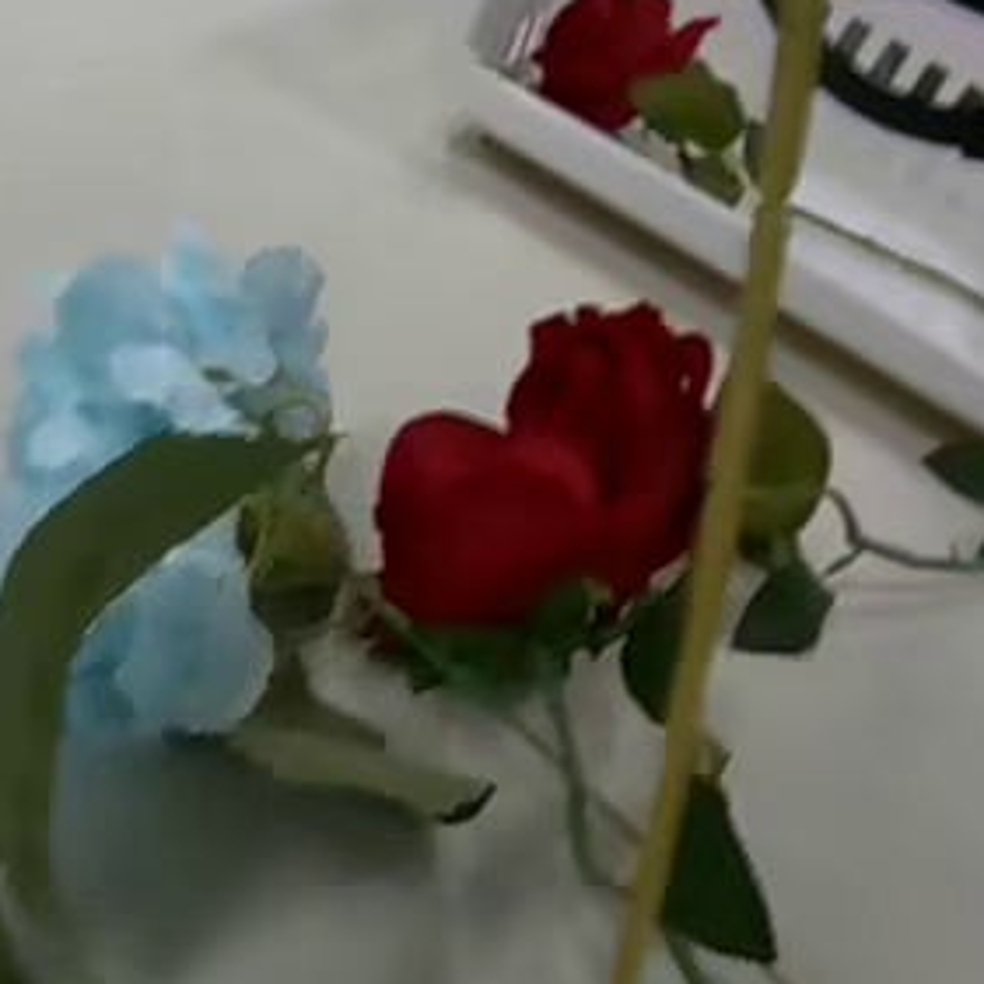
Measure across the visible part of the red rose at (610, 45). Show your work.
Physical size ~ 5.5 cm
Edges: (562, 14), (656, 74)
Apparent size = sqrt((656 - 562)**2 + (74 - 14)**2) = 112 px
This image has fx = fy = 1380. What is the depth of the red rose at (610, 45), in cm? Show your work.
Depth = focal length * physical size / apparent size = 1380 * 5.5 / 112 = 67.8 cm
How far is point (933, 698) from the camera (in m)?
0.48
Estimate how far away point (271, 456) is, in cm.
25.1
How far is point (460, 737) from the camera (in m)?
0.39
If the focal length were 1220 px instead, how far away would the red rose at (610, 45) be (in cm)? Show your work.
Depth = focal length * physical size / apparent size = 1220 * 5.5 / 112 = 59.9 cm
